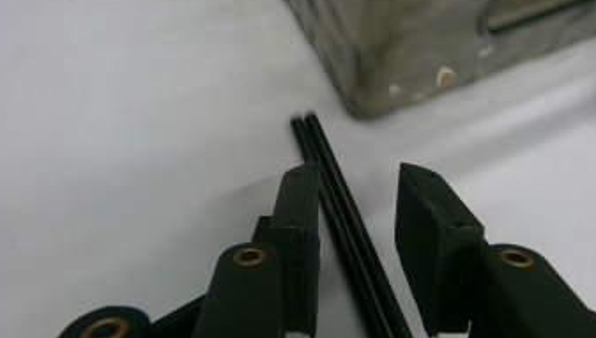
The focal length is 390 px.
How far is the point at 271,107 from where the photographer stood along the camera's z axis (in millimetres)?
142

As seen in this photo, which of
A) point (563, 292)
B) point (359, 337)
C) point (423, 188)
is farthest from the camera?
point (359, 337)

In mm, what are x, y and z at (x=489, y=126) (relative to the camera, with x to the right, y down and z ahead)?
(70, -16, 136)

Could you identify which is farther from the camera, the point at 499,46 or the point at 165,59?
the point at 165,59

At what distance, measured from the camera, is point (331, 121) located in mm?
139

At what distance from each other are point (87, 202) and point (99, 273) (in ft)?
0.080

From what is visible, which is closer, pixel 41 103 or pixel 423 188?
pixel 423 188

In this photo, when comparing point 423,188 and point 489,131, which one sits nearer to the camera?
point 423,188

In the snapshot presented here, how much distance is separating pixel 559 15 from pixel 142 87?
0.480ft

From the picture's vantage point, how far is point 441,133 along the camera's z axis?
5.35 inches

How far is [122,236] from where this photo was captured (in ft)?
0.406

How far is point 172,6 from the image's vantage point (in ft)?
0.534

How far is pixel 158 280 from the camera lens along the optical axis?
11.8 centimetres

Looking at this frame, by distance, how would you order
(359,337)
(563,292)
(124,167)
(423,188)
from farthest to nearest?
(124,167) > (359,337) > (423,188) > (563,292)

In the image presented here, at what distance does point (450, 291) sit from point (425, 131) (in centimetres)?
7.6

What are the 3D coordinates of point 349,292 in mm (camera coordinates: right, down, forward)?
(15, 36, 111)

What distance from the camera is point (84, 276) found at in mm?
119

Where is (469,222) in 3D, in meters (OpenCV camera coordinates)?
(0.033, 0.010, 0.071)

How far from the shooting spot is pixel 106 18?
16.1cm

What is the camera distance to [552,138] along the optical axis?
134 mm

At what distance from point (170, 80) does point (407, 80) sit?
87 millimetres

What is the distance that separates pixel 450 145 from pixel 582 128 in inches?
2.06

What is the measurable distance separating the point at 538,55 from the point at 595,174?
1.98 inches
